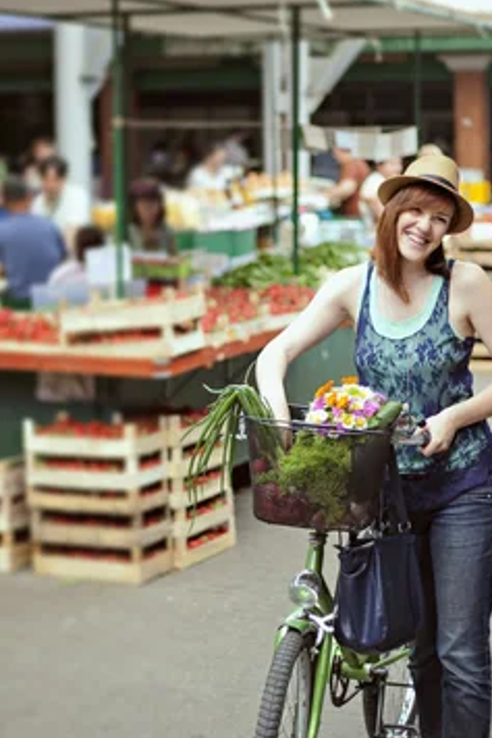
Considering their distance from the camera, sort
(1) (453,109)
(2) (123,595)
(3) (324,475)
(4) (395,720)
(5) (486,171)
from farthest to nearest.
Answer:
(1) (453,109) > (5) (486,171) > (2) (123,595) > (4) (395,720) > (3) (324,475)

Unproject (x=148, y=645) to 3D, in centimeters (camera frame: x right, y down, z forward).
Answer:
(-36, 102, 665)

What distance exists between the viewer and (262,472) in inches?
169

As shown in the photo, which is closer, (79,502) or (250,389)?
(250,389)

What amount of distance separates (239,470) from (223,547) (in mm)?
1279

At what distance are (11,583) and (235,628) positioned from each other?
49.8 inches

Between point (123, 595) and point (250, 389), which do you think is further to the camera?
point (123, 595)

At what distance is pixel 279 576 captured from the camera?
25.0 feet

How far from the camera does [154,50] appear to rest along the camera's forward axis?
1076 inches

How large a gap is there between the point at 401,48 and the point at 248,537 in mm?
8885

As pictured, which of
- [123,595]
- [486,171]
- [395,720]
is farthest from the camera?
[486,171]

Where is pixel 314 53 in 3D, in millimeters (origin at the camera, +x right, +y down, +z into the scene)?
(638, -2943, 16616)

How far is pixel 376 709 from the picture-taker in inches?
204

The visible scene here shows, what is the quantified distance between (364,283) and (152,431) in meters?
3.34

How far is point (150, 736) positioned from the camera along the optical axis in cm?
564

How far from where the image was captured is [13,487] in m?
7.78

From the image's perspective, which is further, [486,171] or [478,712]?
[486,171]

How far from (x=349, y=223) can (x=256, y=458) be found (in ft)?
31.3

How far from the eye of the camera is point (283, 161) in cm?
1350

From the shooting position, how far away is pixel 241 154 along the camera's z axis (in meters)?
23.6

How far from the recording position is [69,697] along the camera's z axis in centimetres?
608

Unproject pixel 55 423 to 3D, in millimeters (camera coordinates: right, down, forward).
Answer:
(-860, 243, 8103)

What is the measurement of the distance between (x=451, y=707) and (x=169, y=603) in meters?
2.78
